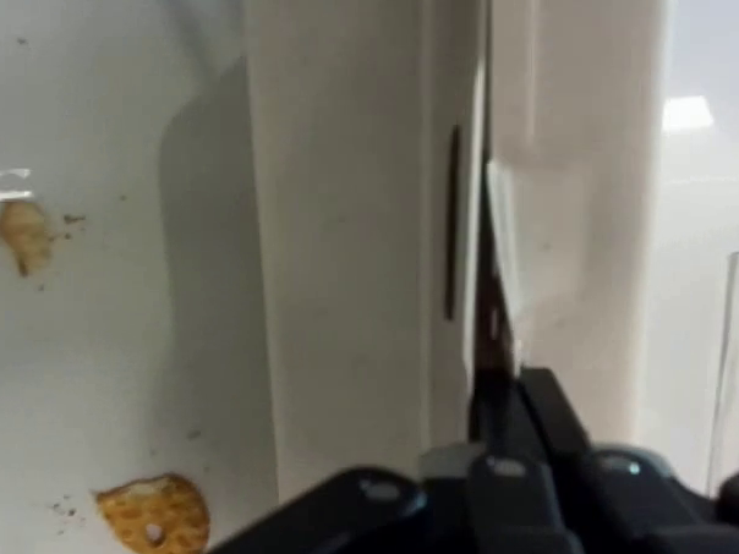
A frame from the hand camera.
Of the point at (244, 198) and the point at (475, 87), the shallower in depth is the point at (475, 87).
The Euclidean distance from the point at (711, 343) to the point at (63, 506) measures 11.5 in.
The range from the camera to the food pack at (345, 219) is 7.9 in.
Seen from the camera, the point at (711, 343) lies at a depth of 16.1 in.
